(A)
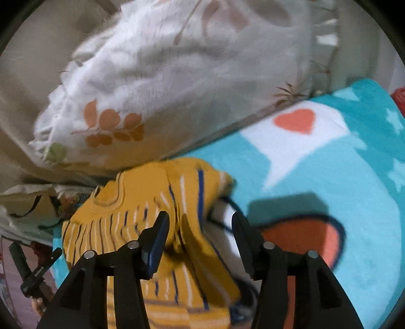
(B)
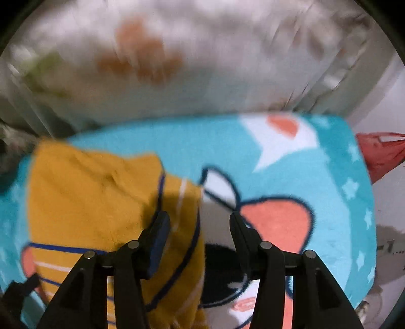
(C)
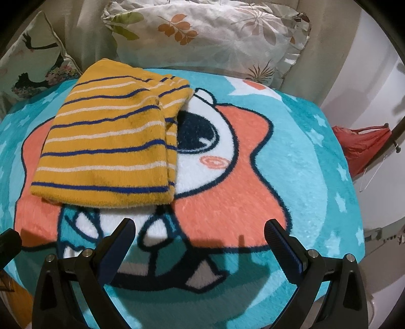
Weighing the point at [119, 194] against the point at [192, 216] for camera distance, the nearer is the point at [119, 194].
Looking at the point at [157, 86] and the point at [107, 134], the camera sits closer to the point at [107, 134].
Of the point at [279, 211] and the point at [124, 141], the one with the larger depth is the point at [279, 211].
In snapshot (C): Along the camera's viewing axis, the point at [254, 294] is 13cm out.
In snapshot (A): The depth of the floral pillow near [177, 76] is 12cm.
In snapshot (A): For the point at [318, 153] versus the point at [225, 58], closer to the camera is the point at [225, 58].
